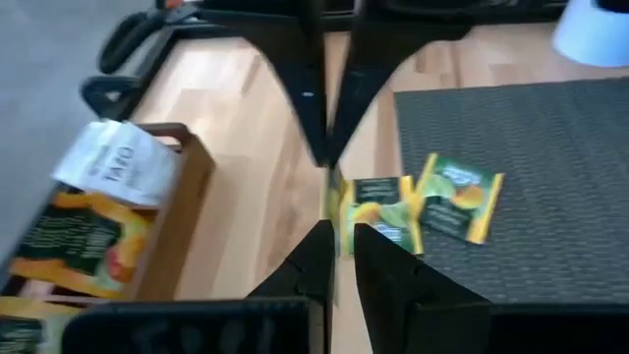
1. What distance is the stray sachet seen at 457,188 from the camera at?
A. 16.4 cm
B. 28.8 cm
C. 9.4 cm
B. 28.8 cm
2. Planning a pinch grasp: is the stray sachet seen at 457,188 narrower than the 2.8 cm finger gap?
A. Yes
B. No
B. No
